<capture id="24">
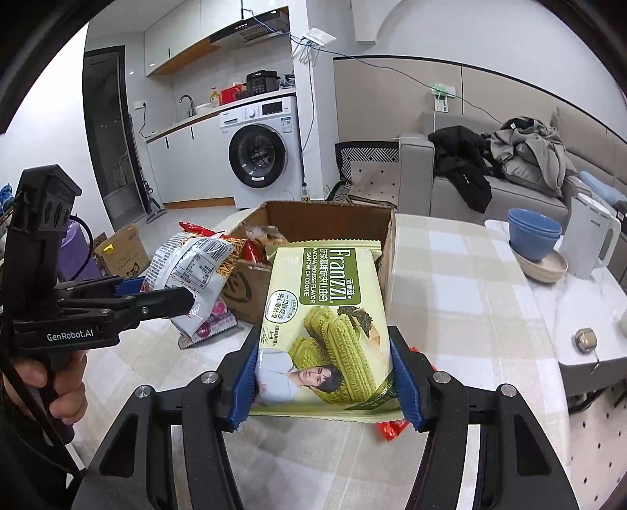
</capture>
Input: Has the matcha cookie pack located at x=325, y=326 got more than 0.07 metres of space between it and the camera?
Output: Yes.
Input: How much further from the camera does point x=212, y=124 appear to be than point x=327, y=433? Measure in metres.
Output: It's 1.42 metres farther away.
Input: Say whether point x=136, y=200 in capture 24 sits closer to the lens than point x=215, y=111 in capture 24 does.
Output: No.
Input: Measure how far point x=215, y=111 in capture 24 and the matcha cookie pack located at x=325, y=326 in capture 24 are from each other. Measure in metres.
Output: ~2.20 metres
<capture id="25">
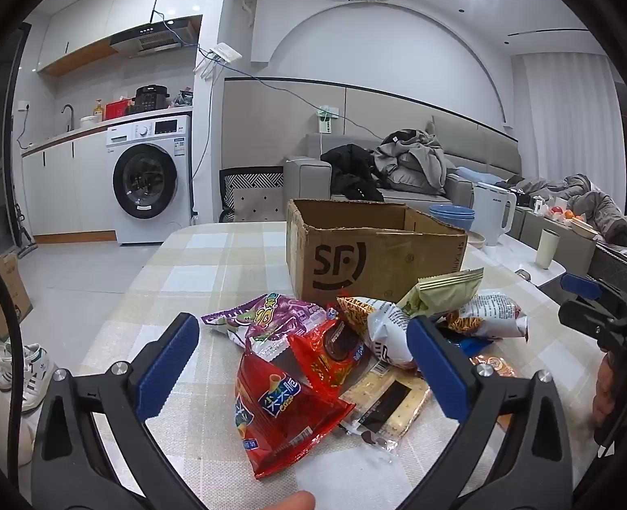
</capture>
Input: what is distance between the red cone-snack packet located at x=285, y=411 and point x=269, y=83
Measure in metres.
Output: Straight line: 2.61 metres.
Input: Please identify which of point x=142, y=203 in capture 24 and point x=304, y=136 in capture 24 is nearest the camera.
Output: Looks like point x=304, y=136 in capture 24.
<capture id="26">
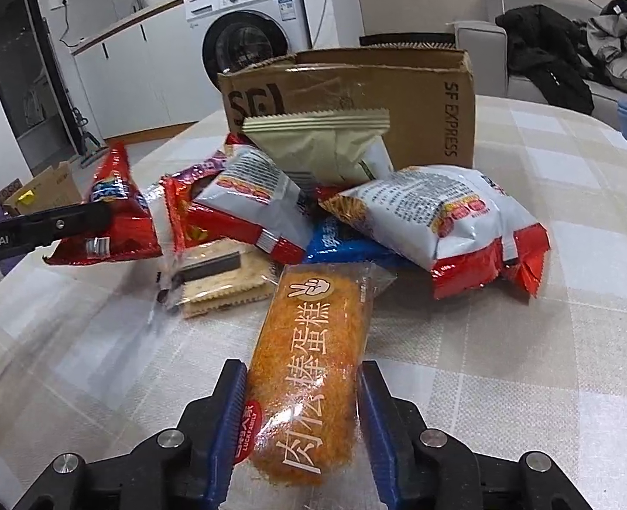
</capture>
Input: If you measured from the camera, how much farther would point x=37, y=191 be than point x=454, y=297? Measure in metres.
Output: About 1.02 metres.
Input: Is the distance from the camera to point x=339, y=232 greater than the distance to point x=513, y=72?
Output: No.
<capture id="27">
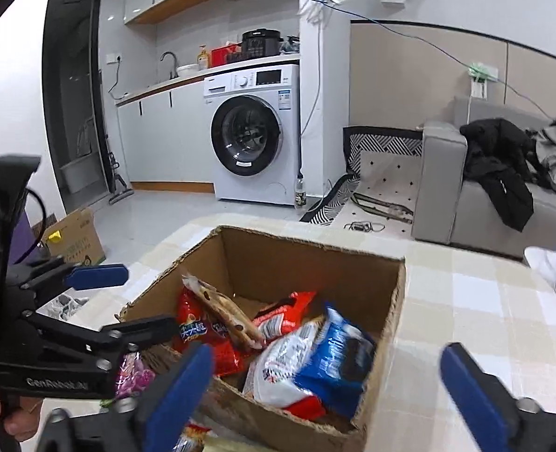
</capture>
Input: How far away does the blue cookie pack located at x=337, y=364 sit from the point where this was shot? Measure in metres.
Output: Maybe 0.18 metres.
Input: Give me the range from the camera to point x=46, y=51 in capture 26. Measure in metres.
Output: It's about 1.86 metres away.
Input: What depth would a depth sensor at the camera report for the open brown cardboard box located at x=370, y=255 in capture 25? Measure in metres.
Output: 0.30 metres or so.
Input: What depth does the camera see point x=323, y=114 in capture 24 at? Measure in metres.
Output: Around 1.53 metres.
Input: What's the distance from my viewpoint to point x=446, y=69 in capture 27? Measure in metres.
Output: Looks like 1.46 metres.
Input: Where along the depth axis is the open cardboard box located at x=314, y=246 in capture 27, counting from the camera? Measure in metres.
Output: Depth: 0.27 metres.
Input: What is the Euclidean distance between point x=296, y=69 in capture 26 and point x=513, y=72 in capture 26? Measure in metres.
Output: My estimate is 1.33 metres.
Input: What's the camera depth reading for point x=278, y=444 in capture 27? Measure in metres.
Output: About 0.16 metres from the camera.
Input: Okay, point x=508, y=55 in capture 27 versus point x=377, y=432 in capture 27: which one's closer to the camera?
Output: point x=377, y=432 in capture 27
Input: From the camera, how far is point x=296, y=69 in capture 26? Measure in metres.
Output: Point x=296, y=69 in capture 26 sits about 0.24 metres away.
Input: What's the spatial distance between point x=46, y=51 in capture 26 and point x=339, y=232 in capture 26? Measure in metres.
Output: About 3.09 metres, straight-line.
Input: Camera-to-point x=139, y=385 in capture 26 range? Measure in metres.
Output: It's roughly 0.17 metres from the lens.
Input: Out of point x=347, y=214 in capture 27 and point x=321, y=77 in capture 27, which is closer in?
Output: Point x=321, y=77 in capture 27 is nearer.
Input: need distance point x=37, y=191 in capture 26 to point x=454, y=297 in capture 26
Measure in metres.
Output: Around 1.67 metres, point to point.
